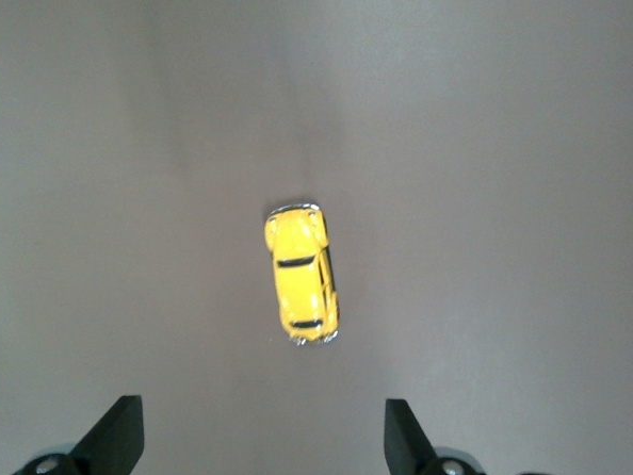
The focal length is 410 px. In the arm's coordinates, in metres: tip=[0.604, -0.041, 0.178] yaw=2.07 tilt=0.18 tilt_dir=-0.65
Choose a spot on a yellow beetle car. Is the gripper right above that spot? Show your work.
Yellow beetle car: pixel (295, 226)
Going straight down, the gripper lands at: (312, 298)
Error right in the picture ≈ -0.013 m
Error up in the picture ≈ 0.054 m
Picture right, in the arm's axes = (cos(yaw), sin(yaw)) = (cos(2.07), sin(2.07)) = (-0.479, 0.878)
Picture up, in the arm's axes = (-sin(yaw), cos(yaw)) = (-0.878, -0.479)
Move = error right × picture right + error up × picture up = -0.013 × (-0.479, 0.878) + 0.054 × (-0.878, -0.479) = (-0.041, -0.037) m
New position = tip + move = (0.604, -0.041) + (-0.041, -0.037) = (0.563, -0.078) m
Length of the move = √((-0.041)² + (-0.037)²) = 0.055 m
Lined up (within 0.02 m)? 0.055 ≥ 0.02, so no
